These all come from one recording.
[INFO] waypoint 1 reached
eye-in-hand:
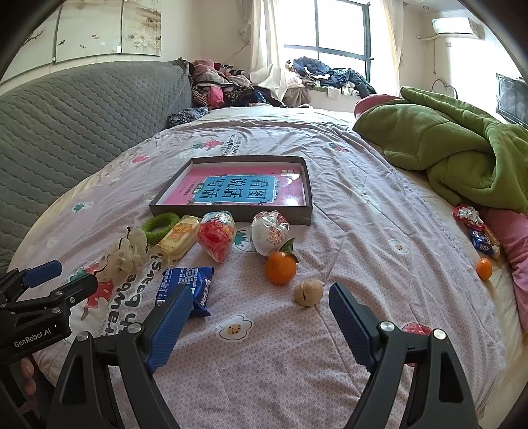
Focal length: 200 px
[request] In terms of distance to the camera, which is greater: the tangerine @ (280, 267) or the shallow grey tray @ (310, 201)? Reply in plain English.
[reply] The shallow grey tray is further.
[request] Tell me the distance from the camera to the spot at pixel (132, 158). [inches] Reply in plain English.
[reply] It's roughly 24.7 in from the lens.
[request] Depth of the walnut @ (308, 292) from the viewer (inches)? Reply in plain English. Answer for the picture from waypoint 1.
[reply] Looks like 8.0 in.
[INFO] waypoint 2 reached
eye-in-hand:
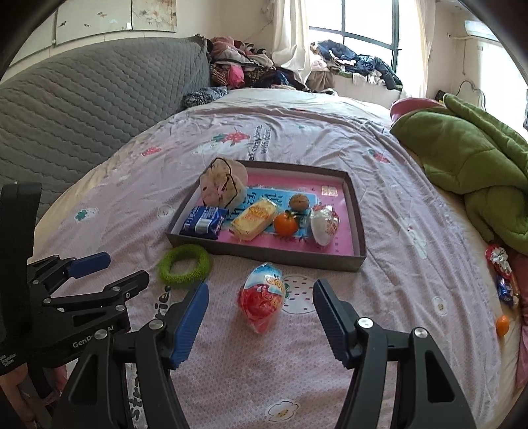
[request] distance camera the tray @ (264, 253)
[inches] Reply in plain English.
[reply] Estimated at 10.7 in.
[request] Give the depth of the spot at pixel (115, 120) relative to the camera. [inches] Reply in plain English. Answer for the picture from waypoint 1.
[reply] Maybe 28.1 in.
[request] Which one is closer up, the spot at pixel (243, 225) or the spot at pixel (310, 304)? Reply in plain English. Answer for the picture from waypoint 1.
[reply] The spot at pixel (310, 304) is closer to the camera.
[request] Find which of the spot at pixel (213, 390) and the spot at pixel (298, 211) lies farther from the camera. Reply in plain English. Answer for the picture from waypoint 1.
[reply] The spot at pixel (298, 211) is farther.
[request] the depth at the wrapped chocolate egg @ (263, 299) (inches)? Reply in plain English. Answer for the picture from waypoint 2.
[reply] 7.4 in or so.
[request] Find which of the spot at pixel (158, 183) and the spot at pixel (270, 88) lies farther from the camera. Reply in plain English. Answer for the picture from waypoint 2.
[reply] The spot at pixel (270, 88) is further.
